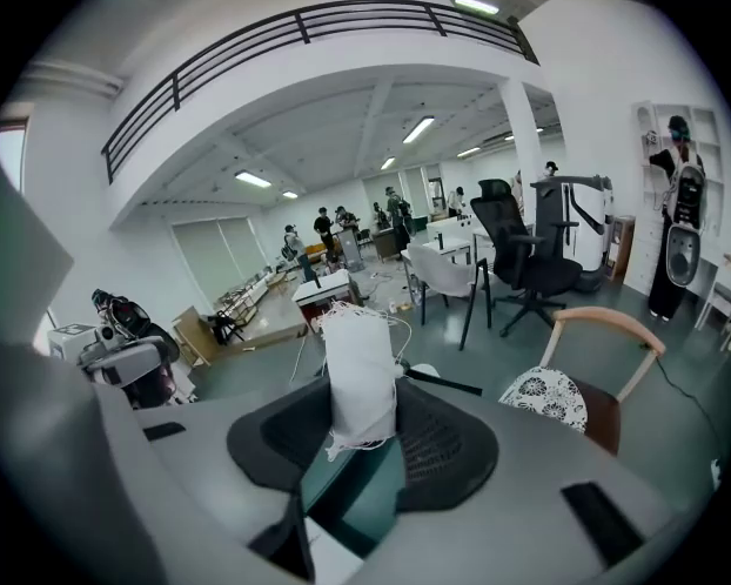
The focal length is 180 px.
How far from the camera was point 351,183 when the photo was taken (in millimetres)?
5304

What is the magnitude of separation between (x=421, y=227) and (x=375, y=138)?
139.41 inches

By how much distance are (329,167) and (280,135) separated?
229.8 centimetres

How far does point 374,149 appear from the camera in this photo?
12.293ft

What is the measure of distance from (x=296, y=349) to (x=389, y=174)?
5.956m

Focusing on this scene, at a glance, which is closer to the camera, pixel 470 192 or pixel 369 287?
pixel 369 287

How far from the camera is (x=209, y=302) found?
283.6cm

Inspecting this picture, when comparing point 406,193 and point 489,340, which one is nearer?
point 489,340

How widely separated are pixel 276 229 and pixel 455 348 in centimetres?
629.9

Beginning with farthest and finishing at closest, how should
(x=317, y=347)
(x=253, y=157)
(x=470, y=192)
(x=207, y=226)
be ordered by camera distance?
1. (x=470, y=192)
2. (x=207, y=226)
3. (x=253, y=157)
4. (x=317, y=347)

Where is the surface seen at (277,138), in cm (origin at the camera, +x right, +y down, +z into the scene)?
(-129.6, -230.5, 199.8)

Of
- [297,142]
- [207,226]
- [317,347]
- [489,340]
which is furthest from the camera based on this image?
[207,226]

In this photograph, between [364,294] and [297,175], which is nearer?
[364,294]

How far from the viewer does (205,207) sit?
297.1 cm

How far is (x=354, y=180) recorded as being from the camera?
526.5 cm

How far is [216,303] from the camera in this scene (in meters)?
3.035

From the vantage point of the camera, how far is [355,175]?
511.1 centimetres

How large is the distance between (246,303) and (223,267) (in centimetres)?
103.0

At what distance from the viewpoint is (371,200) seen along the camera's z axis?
5.552m

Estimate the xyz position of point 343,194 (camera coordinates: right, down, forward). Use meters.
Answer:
(-0.709, -3.230, 5.407)

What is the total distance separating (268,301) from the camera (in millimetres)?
4383

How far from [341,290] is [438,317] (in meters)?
0.965

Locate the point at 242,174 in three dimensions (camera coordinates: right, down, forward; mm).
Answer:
(-1863, -1803, 2098)
